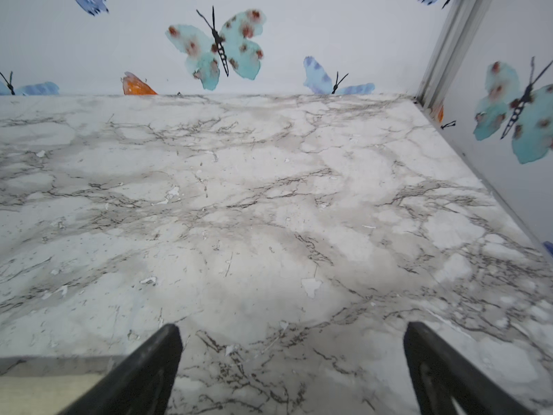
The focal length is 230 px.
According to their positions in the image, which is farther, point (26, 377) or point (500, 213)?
point (500, 213)

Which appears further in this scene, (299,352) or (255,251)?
(255,251)

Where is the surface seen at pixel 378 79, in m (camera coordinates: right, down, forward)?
(0.177, -0.206, 0.394)

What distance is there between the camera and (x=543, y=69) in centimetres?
25.8

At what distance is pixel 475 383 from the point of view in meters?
0.06

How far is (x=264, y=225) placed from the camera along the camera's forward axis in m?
0.21

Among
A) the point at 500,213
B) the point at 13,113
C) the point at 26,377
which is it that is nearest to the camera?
the point at 26,377

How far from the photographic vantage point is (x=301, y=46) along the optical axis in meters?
0.36

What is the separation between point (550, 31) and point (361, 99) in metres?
0.21

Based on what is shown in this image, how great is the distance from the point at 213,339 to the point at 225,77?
36.7 cm

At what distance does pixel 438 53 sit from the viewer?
36.9cm

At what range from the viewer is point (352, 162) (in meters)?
0.27

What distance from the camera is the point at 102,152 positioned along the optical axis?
0.905 feet

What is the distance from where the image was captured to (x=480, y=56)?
0.33 m

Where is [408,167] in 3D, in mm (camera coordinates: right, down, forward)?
(154, -44, 266)

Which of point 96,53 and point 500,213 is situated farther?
point 96,53

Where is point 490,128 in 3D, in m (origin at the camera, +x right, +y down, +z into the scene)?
(0.302, -0.103, 0.315)

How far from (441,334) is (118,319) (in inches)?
8.55

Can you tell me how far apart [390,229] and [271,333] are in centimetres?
13.4

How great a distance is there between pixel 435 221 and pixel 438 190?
47 mm

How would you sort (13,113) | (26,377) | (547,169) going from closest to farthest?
(26,377), (547,169), (13,113)

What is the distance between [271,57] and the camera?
371 millimetres

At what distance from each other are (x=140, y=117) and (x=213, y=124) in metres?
0.10
